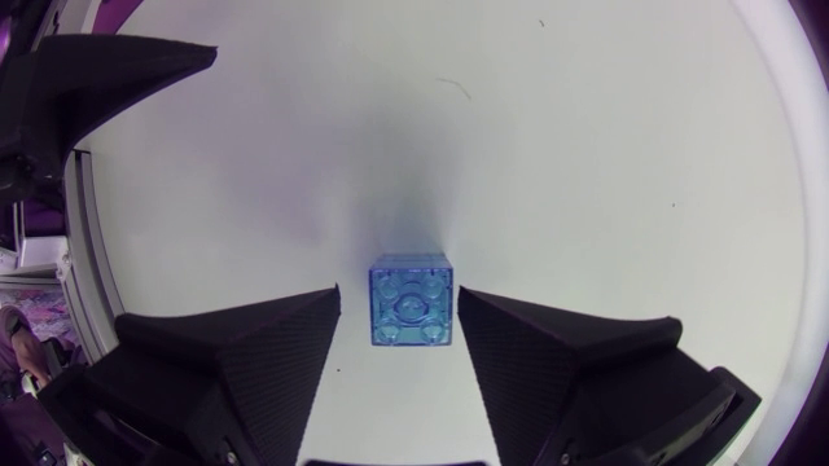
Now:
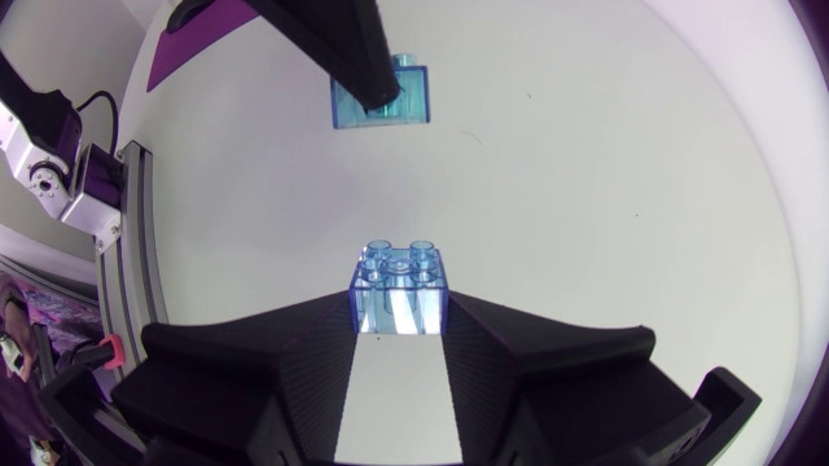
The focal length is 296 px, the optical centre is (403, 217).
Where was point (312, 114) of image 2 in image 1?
[233, 74]
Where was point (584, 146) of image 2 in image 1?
[617, 104]
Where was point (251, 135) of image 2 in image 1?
[170, 114]
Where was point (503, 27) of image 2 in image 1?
out of view
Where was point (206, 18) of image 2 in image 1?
out of view
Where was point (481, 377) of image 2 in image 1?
on the gripper
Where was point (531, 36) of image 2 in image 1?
out of view
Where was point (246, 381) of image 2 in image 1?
on the gripper
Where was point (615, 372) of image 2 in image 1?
on the gripper
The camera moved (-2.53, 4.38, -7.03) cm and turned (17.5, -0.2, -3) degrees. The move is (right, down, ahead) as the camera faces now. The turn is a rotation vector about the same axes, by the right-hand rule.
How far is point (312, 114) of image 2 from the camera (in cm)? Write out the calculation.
Same point in image 1: (233, 74)
Lens distortion: too large to triangulate
Depth ≈ 24.5 cm
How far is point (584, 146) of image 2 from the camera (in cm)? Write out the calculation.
Same point in image 1: (617, 104)
Lens distortion: too large to triangulate
Depth ≈ 22.0 cm
